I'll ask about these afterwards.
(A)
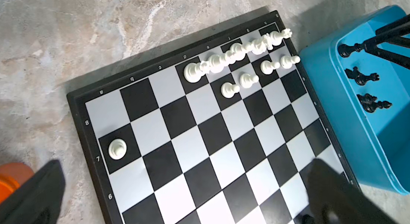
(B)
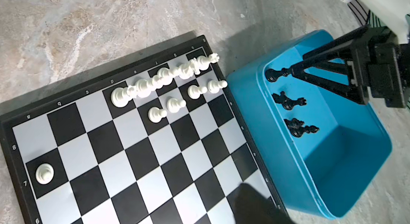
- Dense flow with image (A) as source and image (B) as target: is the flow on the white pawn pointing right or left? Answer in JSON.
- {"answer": "left"}
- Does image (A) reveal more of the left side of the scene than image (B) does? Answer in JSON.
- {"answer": "yes"}
